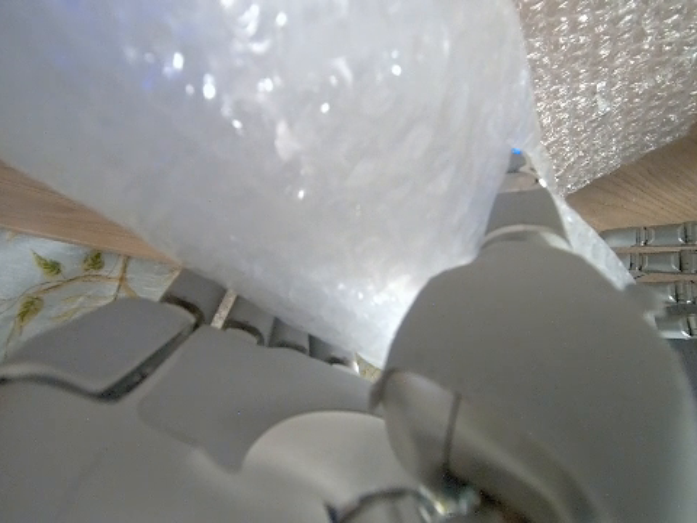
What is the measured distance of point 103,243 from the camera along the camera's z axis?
1.256 ft

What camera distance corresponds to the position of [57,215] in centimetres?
33.0

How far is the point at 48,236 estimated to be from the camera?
36.5cm

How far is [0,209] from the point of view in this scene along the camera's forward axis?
31.7cm

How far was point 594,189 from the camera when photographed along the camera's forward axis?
322 mm

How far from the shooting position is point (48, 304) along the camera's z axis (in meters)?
0.351

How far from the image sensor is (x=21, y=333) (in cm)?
32.8
